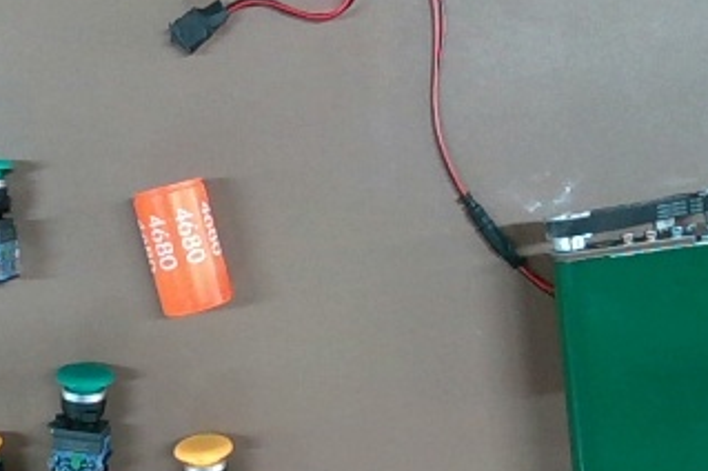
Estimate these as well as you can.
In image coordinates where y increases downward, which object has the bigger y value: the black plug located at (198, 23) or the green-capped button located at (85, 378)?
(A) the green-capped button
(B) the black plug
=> A
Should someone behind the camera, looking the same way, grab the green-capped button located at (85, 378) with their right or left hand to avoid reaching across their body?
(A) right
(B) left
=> B
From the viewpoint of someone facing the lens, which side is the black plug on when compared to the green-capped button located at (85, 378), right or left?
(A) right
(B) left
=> B
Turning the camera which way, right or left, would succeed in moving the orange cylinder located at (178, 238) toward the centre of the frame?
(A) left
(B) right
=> A
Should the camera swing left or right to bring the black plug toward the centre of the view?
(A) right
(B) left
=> B
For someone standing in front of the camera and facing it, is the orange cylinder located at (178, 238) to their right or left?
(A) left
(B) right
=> B
